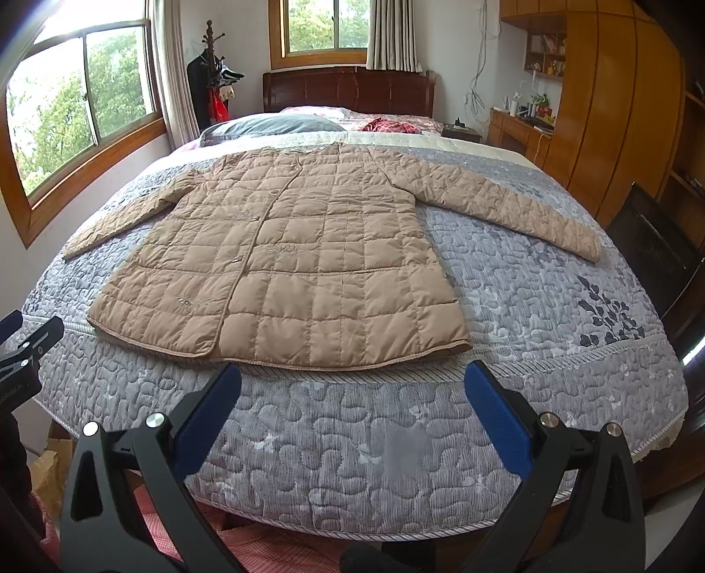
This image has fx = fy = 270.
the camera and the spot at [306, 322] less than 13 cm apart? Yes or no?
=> No.
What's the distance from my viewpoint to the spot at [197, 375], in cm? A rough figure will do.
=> 22
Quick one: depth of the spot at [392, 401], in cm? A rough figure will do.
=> 21
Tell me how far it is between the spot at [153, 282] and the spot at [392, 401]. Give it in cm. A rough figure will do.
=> 31
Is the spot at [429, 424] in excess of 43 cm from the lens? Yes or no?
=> No.
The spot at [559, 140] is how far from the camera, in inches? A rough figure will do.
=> 52
